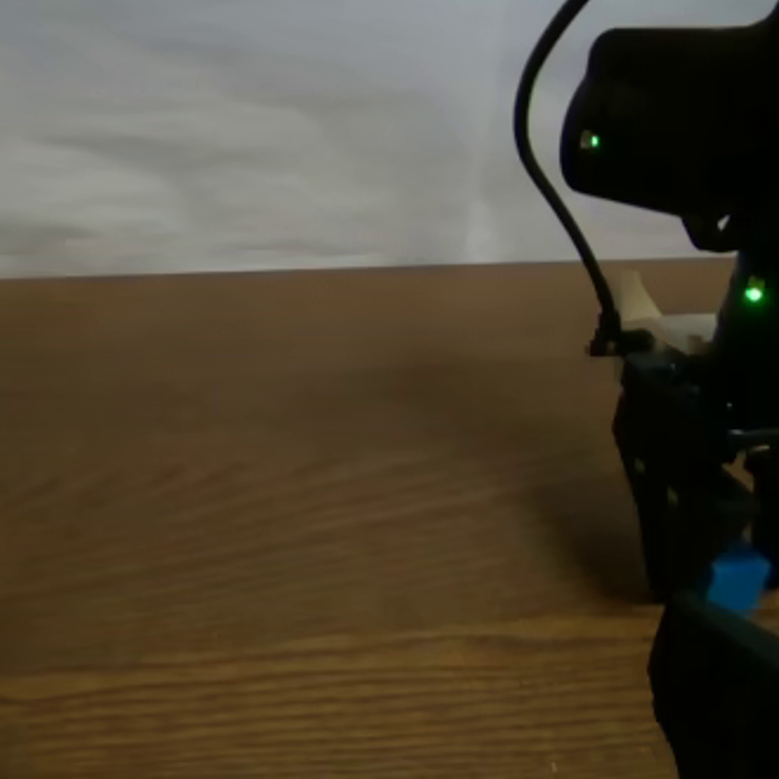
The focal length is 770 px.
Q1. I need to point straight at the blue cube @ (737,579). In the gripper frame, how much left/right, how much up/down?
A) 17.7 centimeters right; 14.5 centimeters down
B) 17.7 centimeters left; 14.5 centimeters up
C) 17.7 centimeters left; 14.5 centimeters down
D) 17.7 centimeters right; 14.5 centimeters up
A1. A)

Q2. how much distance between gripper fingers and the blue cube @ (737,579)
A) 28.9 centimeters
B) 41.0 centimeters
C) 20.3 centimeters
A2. A)

